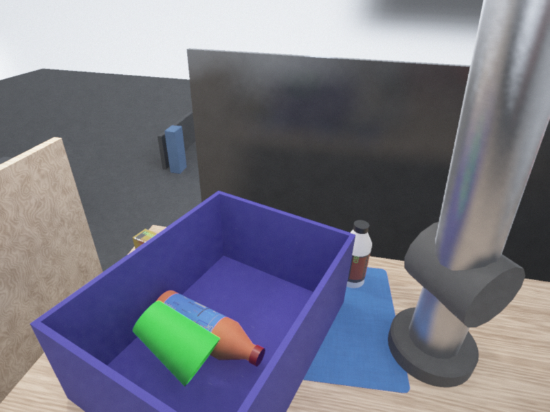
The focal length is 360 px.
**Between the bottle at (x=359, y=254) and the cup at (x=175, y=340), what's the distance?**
382 mm

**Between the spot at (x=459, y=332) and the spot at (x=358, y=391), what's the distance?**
182 mm

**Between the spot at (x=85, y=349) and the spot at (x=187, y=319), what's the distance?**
160 mm

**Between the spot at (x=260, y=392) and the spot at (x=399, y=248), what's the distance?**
952 mm

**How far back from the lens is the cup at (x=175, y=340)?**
510 mm

